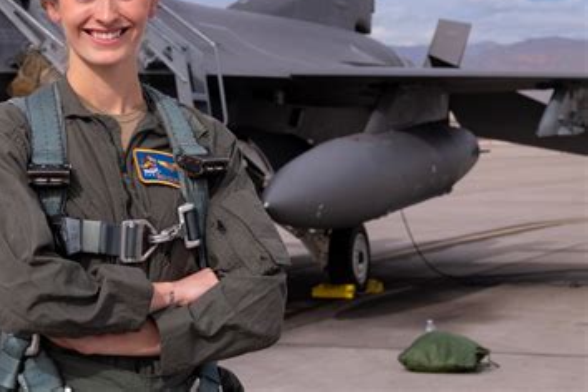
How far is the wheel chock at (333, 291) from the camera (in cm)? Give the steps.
Edges: (311, 291), (356, 292)
Real size ≈ 41.6 cm
Size in the image = √((356 − 311)² + (292 − 291)²) = 45 px
Focal length ≈ 1190 px
Depth = focal length × real size ÷ size in the image = 1190 × 41.6 ÷ 45 = 1100.1 cm
